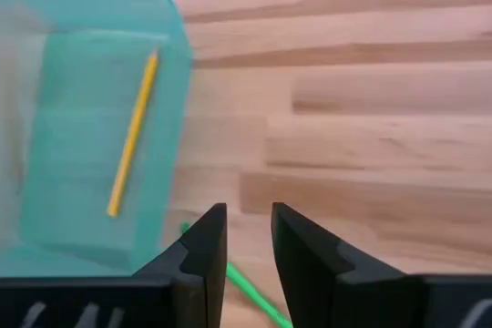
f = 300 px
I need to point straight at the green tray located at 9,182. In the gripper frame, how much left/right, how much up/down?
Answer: Move 25 cm left and 8 cm down.
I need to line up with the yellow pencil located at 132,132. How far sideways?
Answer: 10 cm left.
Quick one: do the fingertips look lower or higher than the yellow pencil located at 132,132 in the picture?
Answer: The fingertips are lower in the picture.
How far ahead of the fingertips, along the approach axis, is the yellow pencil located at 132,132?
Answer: Around 19 cm forward.
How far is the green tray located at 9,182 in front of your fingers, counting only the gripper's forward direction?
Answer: 20 cm along the approach axis.
